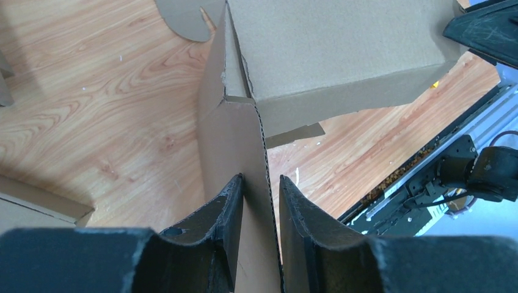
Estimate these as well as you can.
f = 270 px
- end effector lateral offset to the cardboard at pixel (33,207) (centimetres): left 25.6
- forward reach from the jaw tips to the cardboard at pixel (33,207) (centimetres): 5.1
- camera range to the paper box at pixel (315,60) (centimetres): 16.9
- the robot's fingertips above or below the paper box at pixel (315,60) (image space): below
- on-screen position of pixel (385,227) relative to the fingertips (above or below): below
